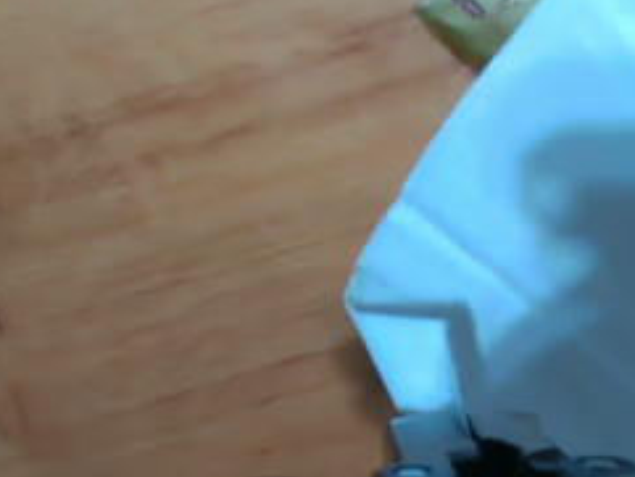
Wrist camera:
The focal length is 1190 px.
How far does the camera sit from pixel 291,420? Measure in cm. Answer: Approximately 42.6 cm
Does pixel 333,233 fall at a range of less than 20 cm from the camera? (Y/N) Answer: N
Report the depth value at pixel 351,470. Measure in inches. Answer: Approximately 16.8 in
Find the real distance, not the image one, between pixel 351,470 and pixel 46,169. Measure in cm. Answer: Approximately 15.2 cm
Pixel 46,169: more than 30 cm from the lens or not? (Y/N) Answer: Y
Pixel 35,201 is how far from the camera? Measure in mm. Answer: Approximately 423 mm
